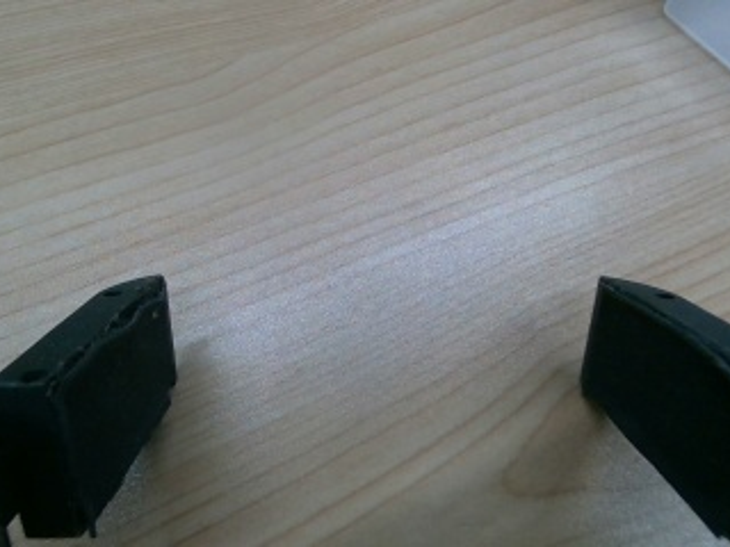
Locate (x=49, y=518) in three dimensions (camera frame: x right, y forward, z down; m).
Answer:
(-0.040, 0.060, 0.031)

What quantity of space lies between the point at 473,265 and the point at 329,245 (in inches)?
1.30

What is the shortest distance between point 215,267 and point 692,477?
93 millimetres

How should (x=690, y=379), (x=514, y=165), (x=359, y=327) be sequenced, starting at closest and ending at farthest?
(x=690, y=379) → (x=359, y=327) → (x=514, y=165)

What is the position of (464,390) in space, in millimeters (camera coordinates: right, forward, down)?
(20, 101, 24)

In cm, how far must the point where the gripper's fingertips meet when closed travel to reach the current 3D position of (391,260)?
1.1

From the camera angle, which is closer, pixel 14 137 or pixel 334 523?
pixel 334 523

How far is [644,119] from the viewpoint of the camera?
0.139m

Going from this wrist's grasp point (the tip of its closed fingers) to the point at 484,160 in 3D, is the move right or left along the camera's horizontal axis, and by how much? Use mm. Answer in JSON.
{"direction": "right", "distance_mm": 29}

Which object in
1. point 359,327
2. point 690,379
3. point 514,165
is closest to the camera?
point 690,379

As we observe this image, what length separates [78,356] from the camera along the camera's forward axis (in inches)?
2.42

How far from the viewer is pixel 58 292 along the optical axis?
10.6 cm

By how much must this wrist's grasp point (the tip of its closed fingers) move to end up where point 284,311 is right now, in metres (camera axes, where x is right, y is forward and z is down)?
(-0.019, -0.007, 0.001)

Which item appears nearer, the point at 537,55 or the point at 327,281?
the point at 327,281

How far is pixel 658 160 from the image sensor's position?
13.2 cm

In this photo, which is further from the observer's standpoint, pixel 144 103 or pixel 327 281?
pixel 144 103

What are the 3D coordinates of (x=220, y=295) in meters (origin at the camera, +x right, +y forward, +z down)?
(-0.032, 0.108, 0.005)

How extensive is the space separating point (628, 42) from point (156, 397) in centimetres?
16.3

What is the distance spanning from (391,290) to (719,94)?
11.3 centimetres

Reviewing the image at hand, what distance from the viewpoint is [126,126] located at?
0.129 m

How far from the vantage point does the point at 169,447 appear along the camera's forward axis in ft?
0.303

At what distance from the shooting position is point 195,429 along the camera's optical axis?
0.094 m

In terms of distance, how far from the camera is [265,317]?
10.6cm

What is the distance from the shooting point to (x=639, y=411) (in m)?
0.079

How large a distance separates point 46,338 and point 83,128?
0.086m

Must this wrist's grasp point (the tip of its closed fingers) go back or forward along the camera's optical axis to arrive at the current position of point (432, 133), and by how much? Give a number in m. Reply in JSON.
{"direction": "forward", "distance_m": 0.019}

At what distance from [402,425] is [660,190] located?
0.088 meters
